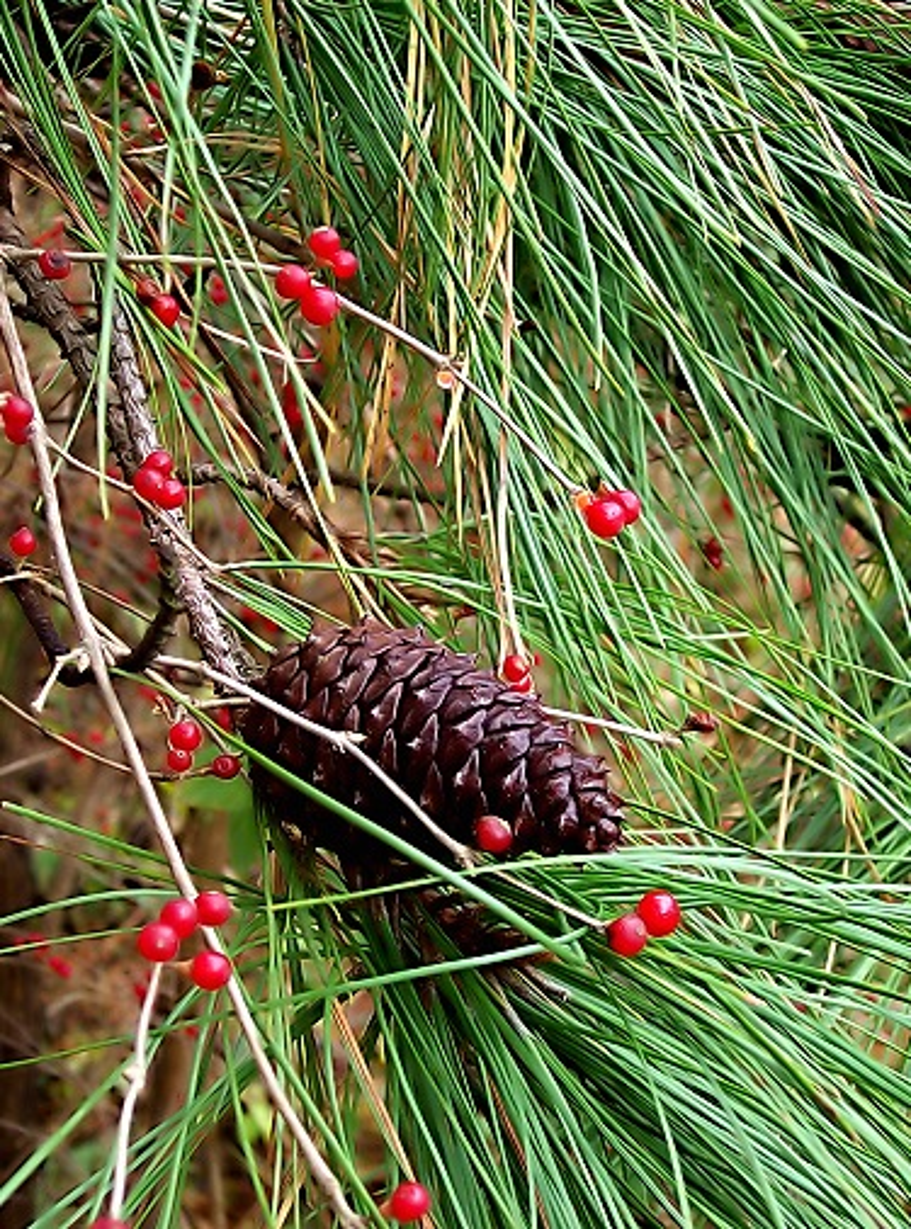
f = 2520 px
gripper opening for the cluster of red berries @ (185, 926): 23 mm
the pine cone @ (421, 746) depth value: 665 mm
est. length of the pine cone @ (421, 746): 100 mm
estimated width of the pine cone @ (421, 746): 57 mm
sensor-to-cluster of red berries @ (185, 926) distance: 581 mm
